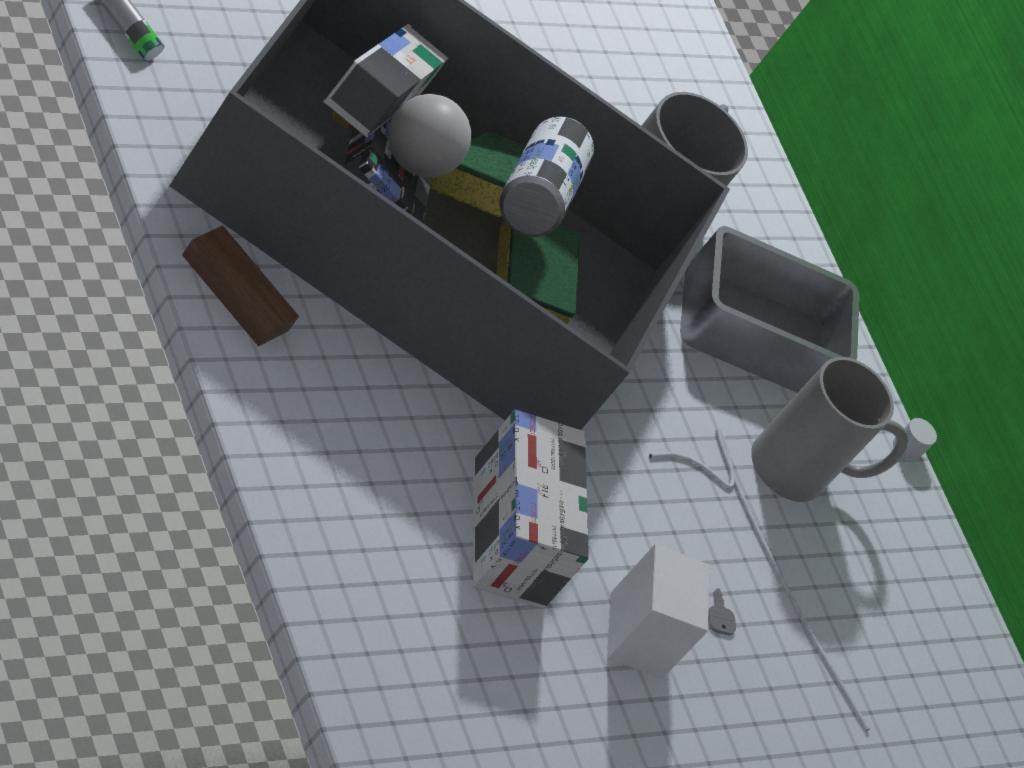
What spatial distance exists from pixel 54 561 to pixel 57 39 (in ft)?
2.773

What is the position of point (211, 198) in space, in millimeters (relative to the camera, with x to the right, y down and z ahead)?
(-239, -148, 2731)

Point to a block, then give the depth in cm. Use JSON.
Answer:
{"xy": [659, 611], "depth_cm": 261.8}

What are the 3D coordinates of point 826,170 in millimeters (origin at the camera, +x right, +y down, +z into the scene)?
(304, -206, 3322)

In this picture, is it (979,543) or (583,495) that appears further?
(979,543)

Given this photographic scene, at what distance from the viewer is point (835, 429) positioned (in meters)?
2.799

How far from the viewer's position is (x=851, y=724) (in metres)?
2.749

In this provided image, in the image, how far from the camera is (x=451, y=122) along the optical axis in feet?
8.971

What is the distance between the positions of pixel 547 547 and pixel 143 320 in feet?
4.106

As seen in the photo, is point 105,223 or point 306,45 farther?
point 105,223

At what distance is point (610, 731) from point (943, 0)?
35.16 inches

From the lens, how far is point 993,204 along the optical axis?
3.128 metres

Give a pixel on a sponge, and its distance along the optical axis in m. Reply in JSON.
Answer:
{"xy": [542, 267], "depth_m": 2.840}

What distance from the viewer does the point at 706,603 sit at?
2647 millimetres

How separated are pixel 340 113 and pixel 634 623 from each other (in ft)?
1.521

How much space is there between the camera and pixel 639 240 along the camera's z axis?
2.937 meters

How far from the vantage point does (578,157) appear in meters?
2.787

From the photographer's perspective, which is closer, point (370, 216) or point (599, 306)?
point (370, 216)

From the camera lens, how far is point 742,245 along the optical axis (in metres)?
2.954
